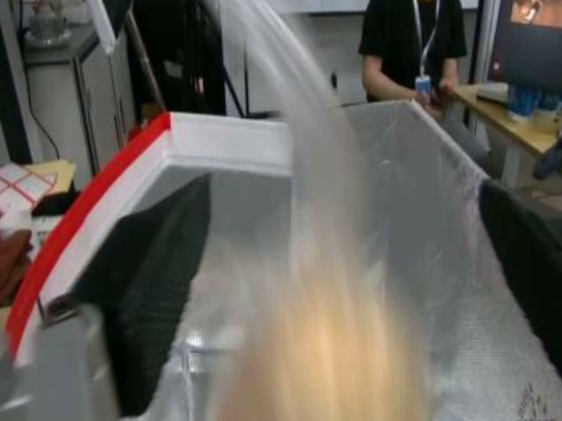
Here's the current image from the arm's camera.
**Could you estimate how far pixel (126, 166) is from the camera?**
26.6 cm

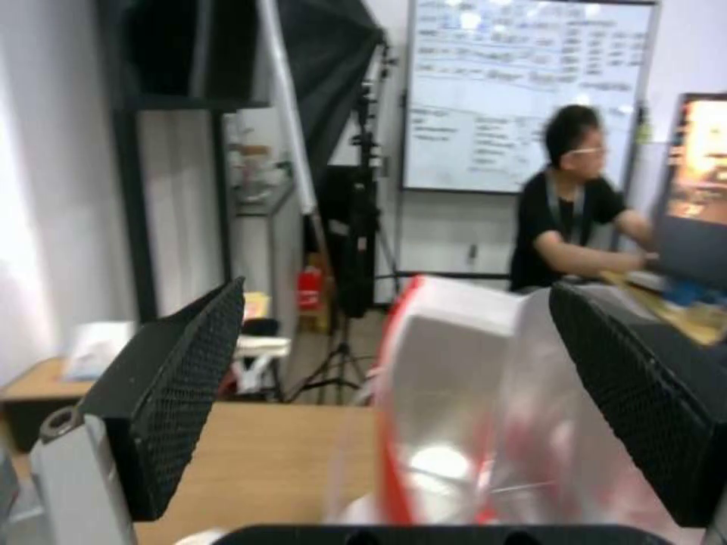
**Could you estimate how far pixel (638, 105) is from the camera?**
225.7 cm

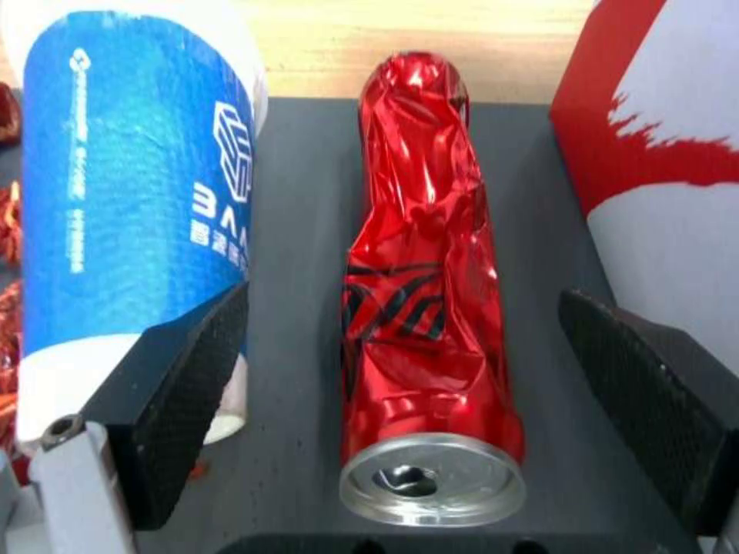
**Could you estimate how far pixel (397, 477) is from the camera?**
11.0 cm

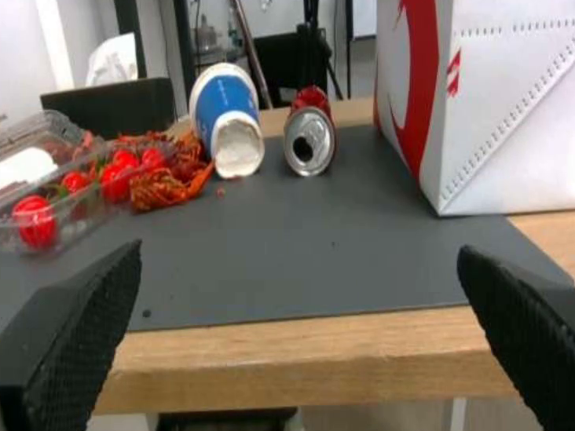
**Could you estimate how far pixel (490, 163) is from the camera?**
27.4 cm

